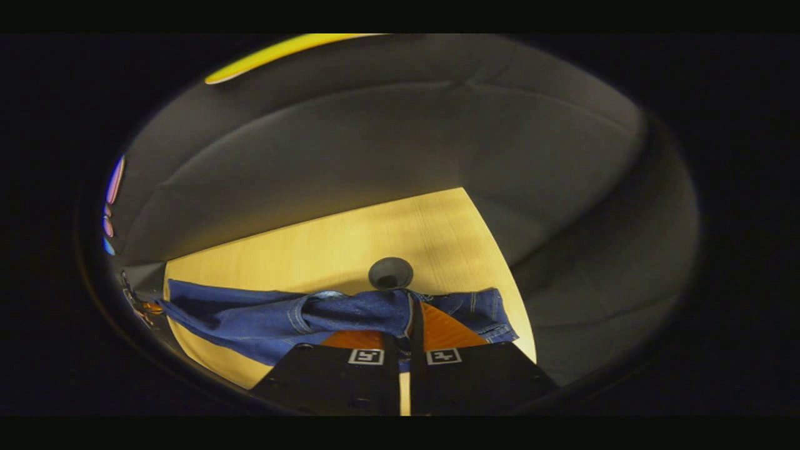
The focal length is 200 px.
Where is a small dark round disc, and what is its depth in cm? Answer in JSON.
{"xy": [390, 273], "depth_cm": 22.4}
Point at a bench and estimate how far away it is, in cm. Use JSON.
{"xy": [350, 244], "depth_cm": 25.4}
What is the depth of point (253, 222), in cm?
24.7
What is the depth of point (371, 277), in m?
0.22
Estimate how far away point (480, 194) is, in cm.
30.1
